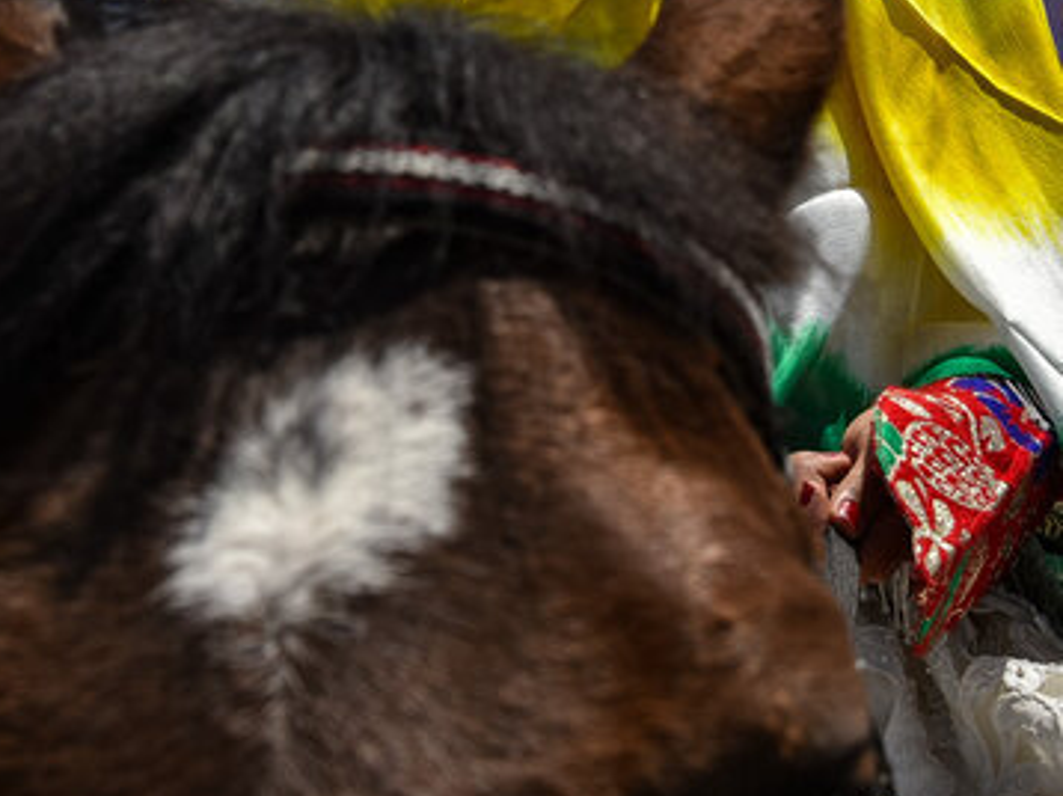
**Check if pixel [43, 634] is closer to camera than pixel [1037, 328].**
Yes.

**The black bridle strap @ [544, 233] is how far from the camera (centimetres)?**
Roughly 101.8 centimetres.

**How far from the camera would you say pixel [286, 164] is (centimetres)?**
Roughly 100.7 centimetres.

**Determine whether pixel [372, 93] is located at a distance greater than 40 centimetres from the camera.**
Yes.

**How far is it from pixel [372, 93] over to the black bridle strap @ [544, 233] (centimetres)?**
Roughly 10.1 centimetres.

